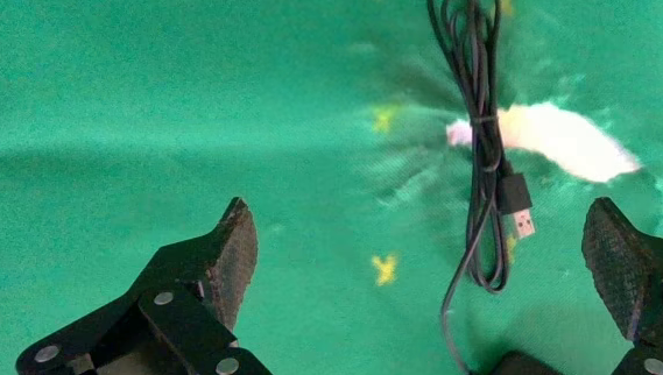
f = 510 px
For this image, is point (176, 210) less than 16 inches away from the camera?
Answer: yes
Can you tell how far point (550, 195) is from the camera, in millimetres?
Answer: I'd estimate 254 millimetres.
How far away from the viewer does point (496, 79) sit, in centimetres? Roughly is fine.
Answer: Close to 25 centimetres.
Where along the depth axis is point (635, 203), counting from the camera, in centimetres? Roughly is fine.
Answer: Roughly 26 centimetres.
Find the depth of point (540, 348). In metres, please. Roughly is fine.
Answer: Around 0.26 metres.
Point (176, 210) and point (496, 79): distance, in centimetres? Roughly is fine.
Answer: Roughly 17 centimetres.
